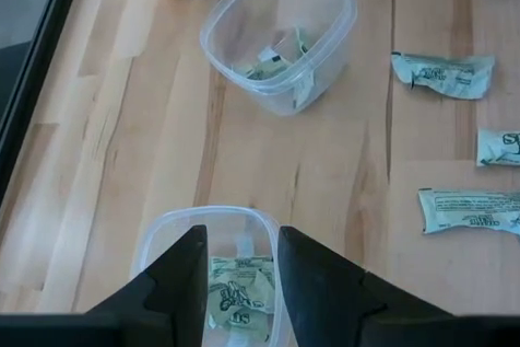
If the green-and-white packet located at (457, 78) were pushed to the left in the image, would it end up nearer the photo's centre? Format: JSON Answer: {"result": "yes"}
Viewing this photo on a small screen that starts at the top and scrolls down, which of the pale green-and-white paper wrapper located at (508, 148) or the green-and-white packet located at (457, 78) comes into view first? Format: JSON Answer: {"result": "the green-and-white packet"}
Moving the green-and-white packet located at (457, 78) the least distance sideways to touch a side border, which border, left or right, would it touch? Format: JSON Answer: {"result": "right"}
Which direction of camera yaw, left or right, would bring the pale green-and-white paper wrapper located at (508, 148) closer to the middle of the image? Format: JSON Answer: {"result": "right"}
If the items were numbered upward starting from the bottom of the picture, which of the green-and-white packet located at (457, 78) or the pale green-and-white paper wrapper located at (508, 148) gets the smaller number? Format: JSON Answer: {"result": "the pale green-and-white paper wrapper"}
